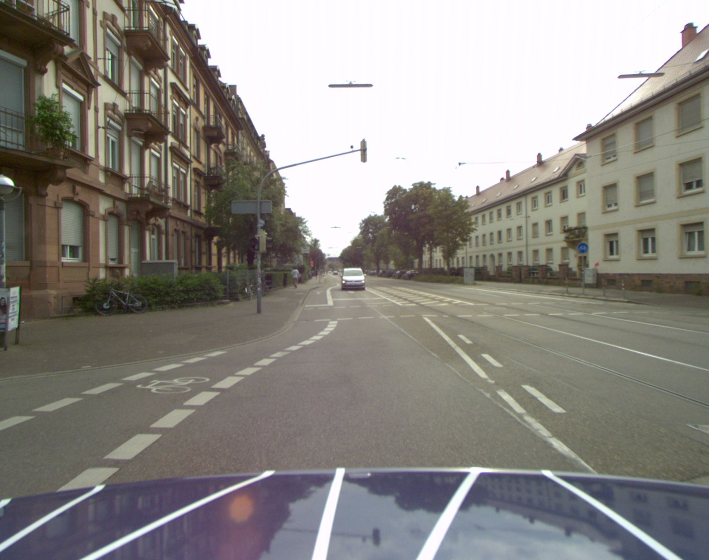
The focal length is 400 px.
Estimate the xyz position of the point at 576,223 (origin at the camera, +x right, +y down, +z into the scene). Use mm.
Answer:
(20605, -5322, 38106)

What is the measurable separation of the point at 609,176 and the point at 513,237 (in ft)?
85.2

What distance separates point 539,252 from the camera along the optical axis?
44.6 m

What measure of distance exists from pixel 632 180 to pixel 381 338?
21.7 metres

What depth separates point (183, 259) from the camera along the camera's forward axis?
2396 cm

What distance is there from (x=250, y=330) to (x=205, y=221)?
19212 mm

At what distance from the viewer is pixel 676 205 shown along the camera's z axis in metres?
20.5

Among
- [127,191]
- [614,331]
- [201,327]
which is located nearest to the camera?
[614,331]

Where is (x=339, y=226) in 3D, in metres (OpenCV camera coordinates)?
(-2.75, -8.78, 66.05)

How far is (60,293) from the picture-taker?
12295 millimetres

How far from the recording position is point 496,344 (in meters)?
8.66

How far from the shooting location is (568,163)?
138 ft

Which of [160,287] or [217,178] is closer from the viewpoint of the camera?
[160,287]

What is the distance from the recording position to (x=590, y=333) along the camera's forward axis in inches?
394

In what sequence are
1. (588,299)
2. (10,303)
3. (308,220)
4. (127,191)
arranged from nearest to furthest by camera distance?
(10,303) < (127,191) < (588,299) < (308,220)

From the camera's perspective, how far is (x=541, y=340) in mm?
9286

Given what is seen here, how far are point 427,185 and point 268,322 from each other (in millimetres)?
43954

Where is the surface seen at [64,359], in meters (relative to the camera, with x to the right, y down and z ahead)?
(-5.84, 1.58, 7.87)

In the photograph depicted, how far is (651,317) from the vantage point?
12685 mm

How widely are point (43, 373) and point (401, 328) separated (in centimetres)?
785

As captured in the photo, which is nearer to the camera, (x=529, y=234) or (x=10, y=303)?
(x=10, y=303)

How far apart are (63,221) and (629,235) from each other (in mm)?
27670
